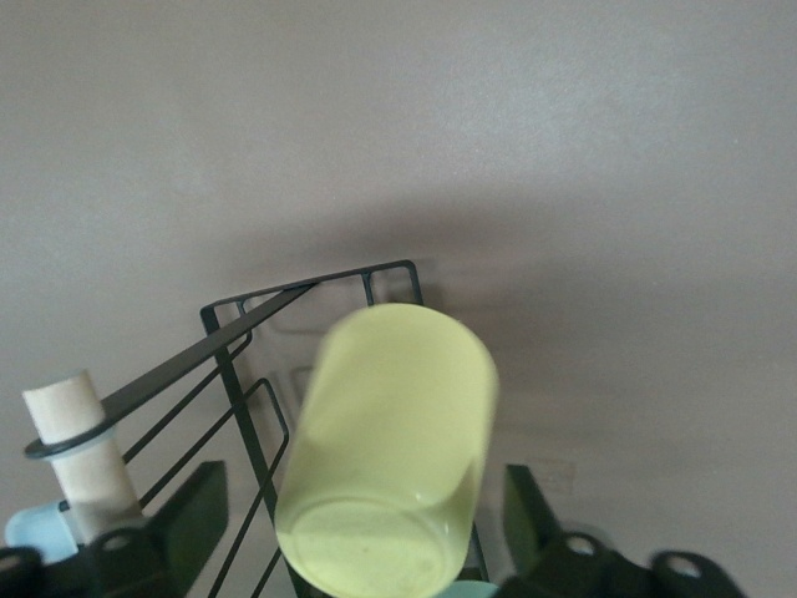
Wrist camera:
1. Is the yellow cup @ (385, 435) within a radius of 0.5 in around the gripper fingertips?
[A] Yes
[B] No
[B]
